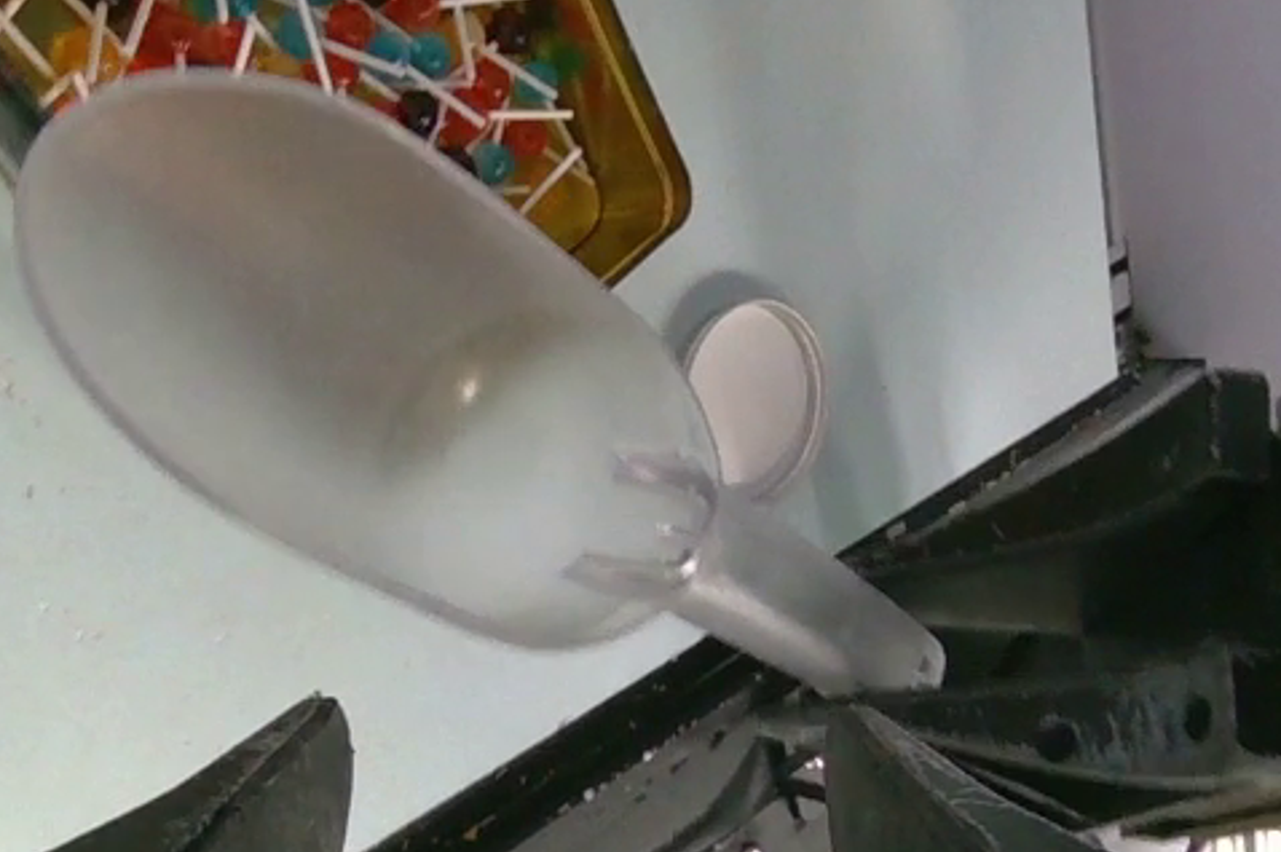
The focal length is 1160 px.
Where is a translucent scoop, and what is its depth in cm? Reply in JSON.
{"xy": [341, 341], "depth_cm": 15.4}
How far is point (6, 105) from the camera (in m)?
0.266
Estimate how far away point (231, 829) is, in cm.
10.1
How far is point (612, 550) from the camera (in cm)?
19.6
